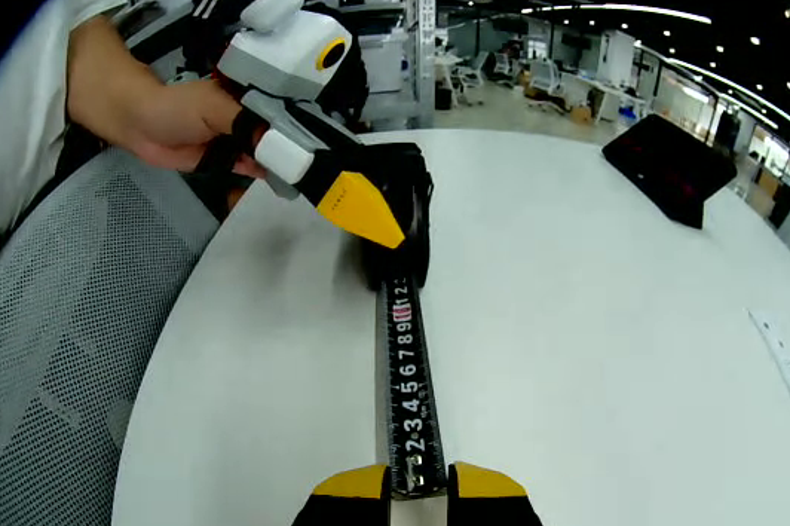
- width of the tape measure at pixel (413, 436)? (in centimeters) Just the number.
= 2.0
